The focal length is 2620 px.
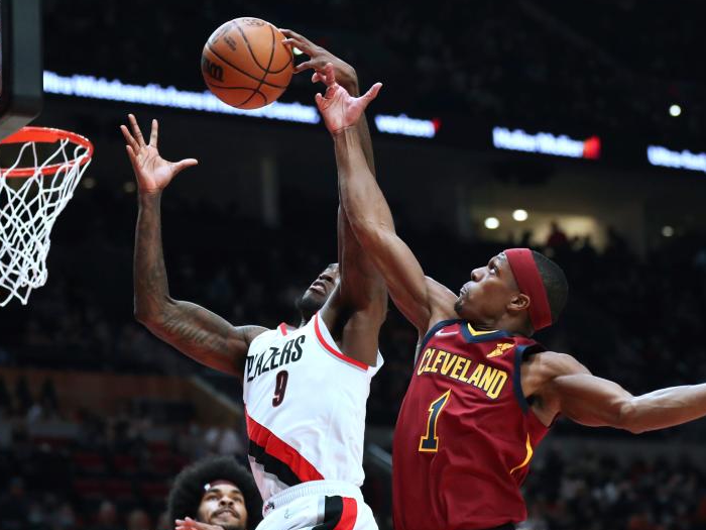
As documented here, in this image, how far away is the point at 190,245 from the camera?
42259mm

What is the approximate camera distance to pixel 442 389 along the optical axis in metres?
8.43

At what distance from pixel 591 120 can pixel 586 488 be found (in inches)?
523

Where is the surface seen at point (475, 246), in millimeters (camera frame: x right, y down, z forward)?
(2200, -326, 46972)

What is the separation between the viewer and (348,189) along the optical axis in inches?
354

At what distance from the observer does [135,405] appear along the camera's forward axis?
111 ft

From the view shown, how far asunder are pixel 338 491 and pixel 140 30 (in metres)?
31.6

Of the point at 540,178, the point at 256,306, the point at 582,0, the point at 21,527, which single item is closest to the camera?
the point at 21,527

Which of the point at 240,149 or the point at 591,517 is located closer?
the point at 591,517

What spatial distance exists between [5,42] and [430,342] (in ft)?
6.40

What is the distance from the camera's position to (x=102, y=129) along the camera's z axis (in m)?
41.0

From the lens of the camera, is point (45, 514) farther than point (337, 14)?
No

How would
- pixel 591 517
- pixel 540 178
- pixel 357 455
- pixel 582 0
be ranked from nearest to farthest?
pixel 357 455 < pixel 591 517 < pixel 540 178 < pixel 582 0

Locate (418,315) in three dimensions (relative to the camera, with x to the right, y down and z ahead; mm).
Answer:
(225, 174, 9049)

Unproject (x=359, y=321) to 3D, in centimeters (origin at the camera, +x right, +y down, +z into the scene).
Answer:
(2, 20, 930)

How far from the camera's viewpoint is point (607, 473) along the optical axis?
3632cm

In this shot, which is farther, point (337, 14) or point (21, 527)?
point (337, 14)

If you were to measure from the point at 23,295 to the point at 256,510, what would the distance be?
22179 millimetres

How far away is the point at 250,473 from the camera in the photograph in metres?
13.4

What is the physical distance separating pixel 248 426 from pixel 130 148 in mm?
1551

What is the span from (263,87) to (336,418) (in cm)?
157

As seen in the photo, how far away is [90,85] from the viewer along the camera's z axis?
37262 millimetres

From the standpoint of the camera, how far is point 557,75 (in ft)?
164
